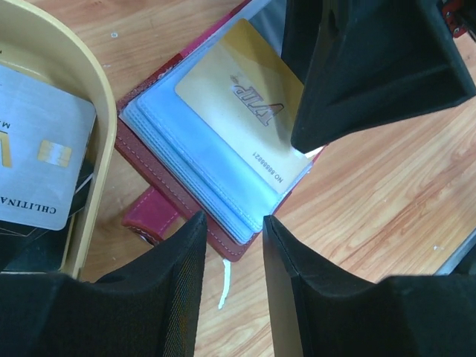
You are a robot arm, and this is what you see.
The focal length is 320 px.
### Would the gold card at (240,88) remain out ahead of the end effector after it moves 120 mm forward? (yes/no)
No.

### Please say whether the silver VIP card at (4,128) lies to the right of the robot's hand. (yes/no)
No.

### fingertips—the small white scrap at (227,263) distance?
Roughly 44 mm.

